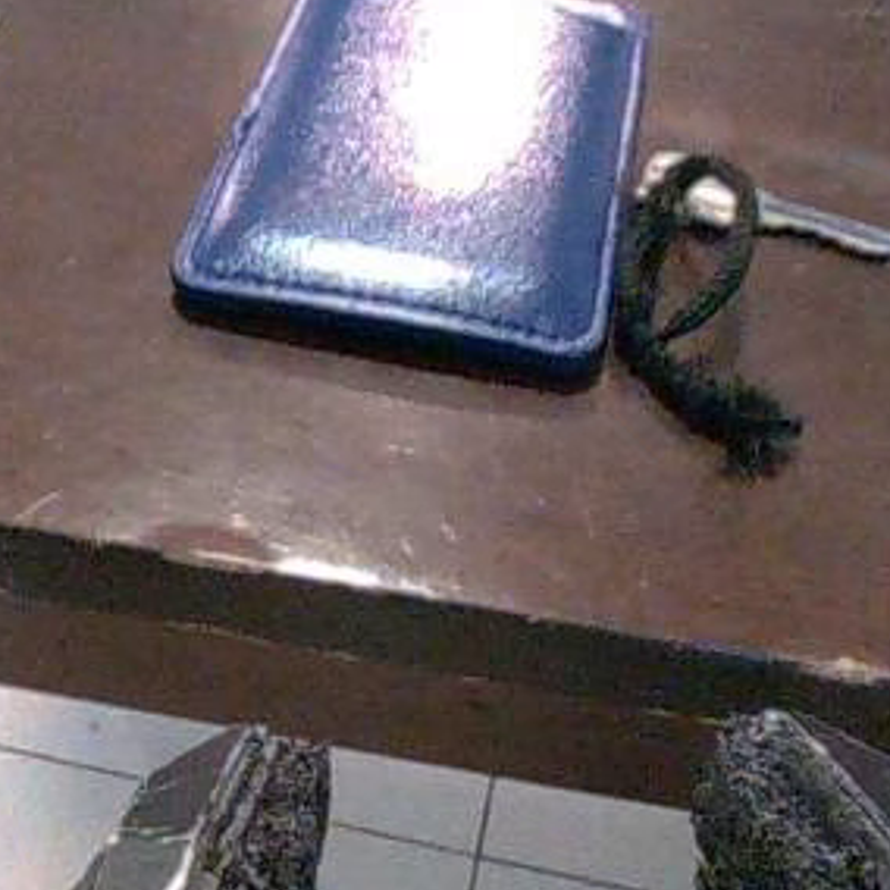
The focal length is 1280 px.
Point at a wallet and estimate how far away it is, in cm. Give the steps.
Position in the image: (415, 183)
Endpoints: (234, 127), (622, 199)
Size in the image = sqrt((622 - 234)^2 + (199 - 127)^2) = 395 px
True size ≈ 7.0 cm
Depth = focal length * true size / size in the image = 1280 * 7.0 / 395 = 22.7 cm
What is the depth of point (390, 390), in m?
0.204
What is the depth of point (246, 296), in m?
0.205
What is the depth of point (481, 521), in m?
0.190
